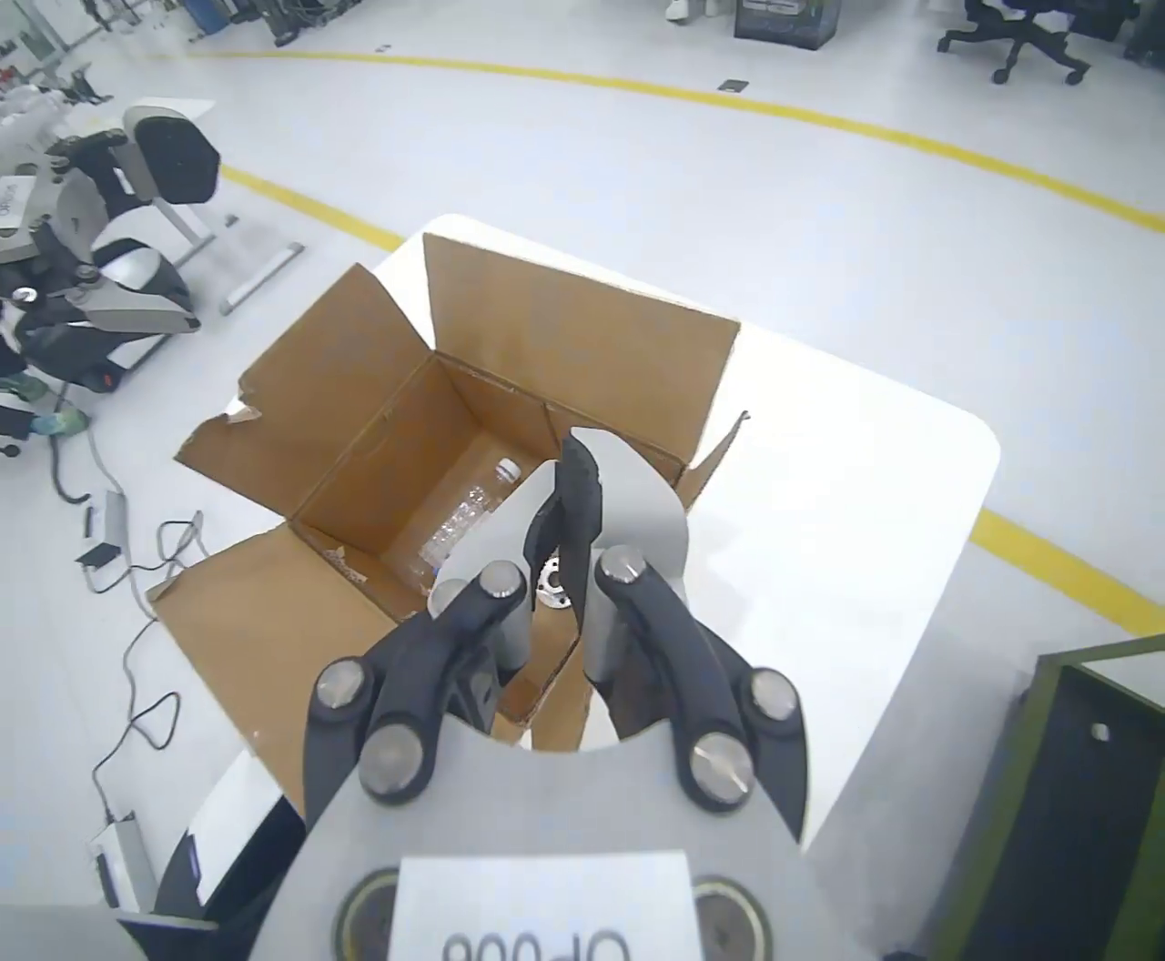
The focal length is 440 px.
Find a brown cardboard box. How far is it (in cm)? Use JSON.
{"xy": [369, 435], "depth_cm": 45.7}
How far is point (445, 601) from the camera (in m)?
0.082
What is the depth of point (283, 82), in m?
3.065
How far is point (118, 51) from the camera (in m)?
4.157
